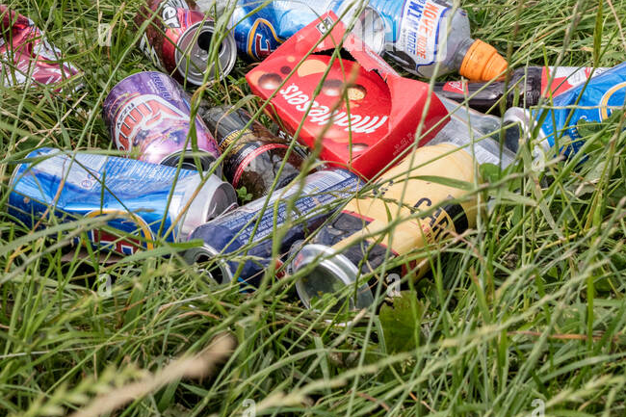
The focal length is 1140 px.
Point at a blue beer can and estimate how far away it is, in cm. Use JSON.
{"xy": [116, 198], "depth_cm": 70.9}
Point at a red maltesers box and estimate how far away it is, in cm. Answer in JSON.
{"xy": [345, 99], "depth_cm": 77.4}
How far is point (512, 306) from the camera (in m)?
0.663
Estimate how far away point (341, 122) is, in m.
0.829
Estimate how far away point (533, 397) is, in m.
0.621
